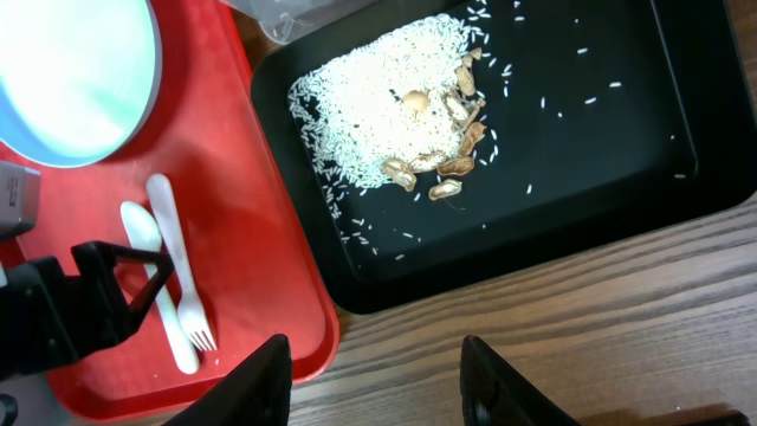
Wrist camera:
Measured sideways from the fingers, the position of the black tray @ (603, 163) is 154 mm to the right.
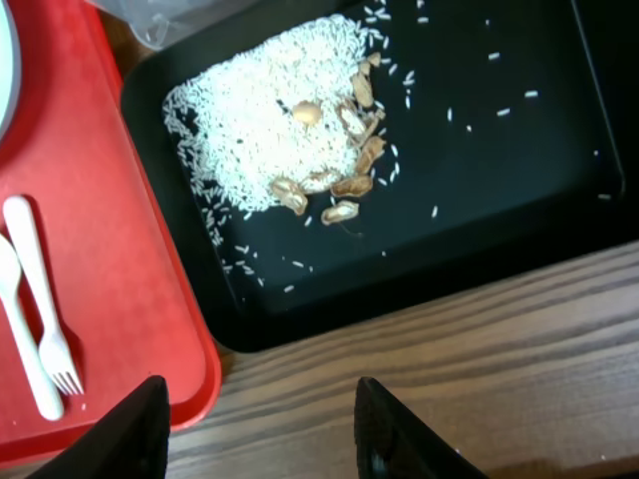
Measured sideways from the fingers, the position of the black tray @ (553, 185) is 173 mm to the right.
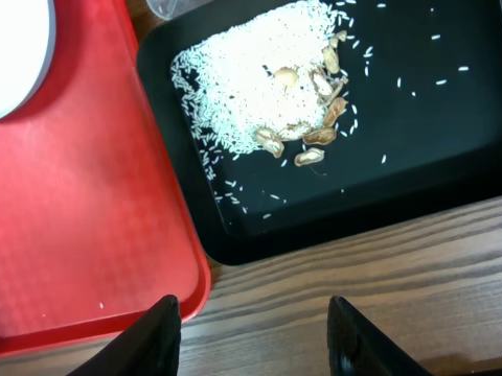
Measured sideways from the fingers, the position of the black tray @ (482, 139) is 172 mm to the right.
